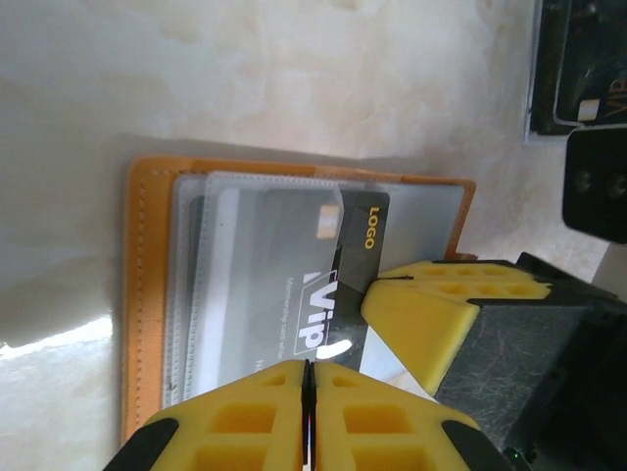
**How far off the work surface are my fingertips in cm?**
4.3 cm

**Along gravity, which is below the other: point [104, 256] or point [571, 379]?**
Point [104, 256]

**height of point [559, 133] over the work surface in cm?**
1.8 cm

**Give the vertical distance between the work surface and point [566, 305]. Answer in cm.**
7.2 cm

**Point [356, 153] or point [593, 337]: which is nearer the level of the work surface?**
Point [356, 153]

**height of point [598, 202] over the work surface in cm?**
6.2 cm

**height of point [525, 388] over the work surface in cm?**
7.0 cm

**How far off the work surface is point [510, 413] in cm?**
6.9 cm

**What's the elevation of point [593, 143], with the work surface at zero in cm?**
5.4 cm

